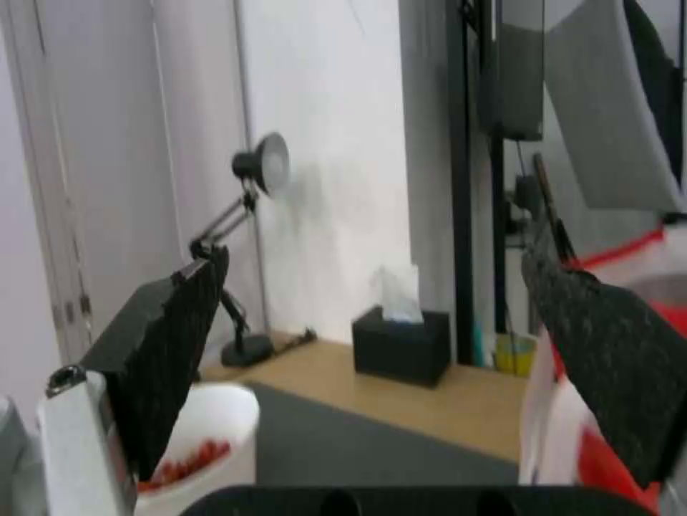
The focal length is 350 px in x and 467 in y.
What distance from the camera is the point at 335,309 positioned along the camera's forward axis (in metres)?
1.012

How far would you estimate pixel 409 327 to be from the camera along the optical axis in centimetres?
77.5

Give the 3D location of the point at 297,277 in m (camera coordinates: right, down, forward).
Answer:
(-0.150, 0.044, 1.079)

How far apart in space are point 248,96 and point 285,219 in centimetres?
31.1

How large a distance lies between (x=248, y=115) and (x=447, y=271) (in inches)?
27.92

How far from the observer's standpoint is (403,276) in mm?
782

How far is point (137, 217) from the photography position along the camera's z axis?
111.6 cm

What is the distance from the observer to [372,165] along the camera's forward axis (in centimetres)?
87.4

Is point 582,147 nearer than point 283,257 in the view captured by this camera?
No

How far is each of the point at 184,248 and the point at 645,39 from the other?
68.86 inches

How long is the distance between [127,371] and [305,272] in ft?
3.244

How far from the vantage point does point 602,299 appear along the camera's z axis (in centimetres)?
8.9

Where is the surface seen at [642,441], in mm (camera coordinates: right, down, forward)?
(66, 30, 77)

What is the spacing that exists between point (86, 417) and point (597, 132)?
181.6 centimetres

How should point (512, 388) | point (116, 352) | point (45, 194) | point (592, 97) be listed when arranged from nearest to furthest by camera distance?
1. point (116, 352)
2. point (512, 388)
3. point (45, 194)
4. point (592, 97)

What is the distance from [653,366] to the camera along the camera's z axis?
73mm

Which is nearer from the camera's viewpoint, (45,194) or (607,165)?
(45,194)

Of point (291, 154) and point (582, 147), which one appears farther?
point (582, 147)

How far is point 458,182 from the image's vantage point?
0.869m

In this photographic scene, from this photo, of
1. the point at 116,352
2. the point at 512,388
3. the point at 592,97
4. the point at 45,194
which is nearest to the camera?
the point at 116,352

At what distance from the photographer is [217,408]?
1.964 ft

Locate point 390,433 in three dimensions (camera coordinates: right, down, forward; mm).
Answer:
(80, 237, 629)

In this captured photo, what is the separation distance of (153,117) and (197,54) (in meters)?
0.216
